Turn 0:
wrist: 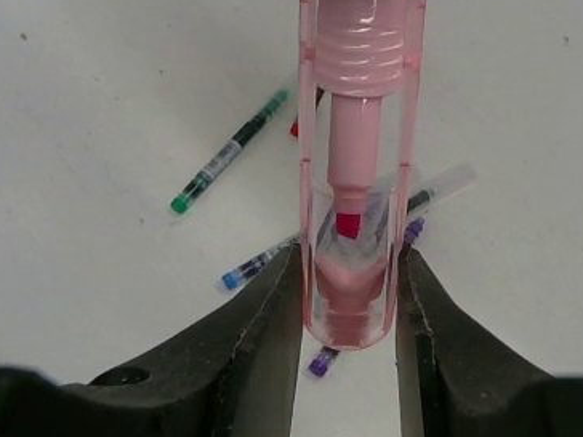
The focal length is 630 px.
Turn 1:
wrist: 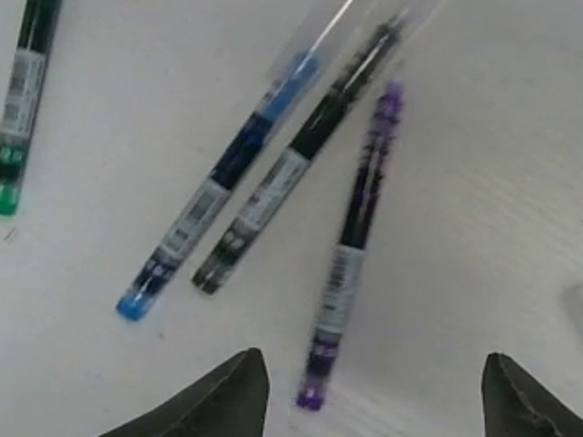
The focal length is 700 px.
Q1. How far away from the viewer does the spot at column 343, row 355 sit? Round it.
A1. approx. 10 inches

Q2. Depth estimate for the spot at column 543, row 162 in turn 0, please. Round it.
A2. approx. 16 inches

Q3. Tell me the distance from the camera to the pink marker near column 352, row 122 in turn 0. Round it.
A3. approx. 5 inches

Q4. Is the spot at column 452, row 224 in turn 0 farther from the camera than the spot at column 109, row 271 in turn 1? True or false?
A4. true

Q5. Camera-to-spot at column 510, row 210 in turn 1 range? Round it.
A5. approx. 9 inches

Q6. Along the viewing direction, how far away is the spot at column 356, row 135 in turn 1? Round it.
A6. approx. 10 inches

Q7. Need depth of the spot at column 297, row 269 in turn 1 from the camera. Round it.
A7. approx. 10 inches

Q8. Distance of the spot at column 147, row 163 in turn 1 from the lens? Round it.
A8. approx. 10 inches

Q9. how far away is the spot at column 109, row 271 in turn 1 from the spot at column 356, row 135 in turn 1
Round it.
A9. approx. 4 inches

